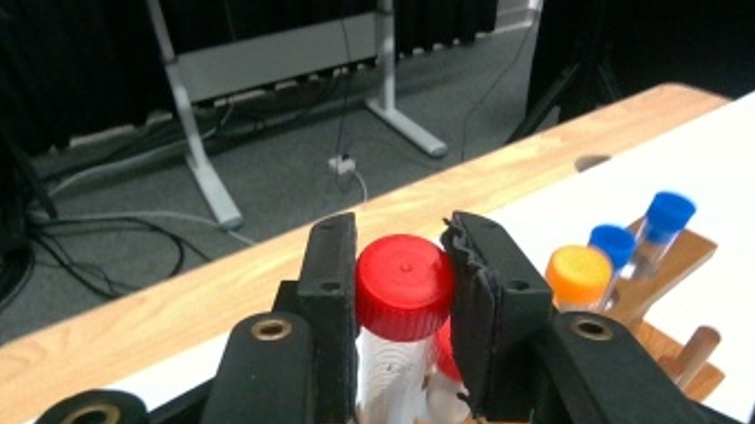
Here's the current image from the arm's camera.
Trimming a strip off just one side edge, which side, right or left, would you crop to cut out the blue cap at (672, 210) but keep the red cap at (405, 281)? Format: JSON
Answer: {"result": "right"}
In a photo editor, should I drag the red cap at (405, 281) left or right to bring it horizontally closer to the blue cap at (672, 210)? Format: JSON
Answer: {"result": "right"}
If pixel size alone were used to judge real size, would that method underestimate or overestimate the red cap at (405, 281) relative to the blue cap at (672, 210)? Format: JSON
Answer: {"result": "overestimate"}
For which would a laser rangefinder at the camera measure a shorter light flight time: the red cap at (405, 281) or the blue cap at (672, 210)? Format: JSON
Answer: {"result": "the red cap"}
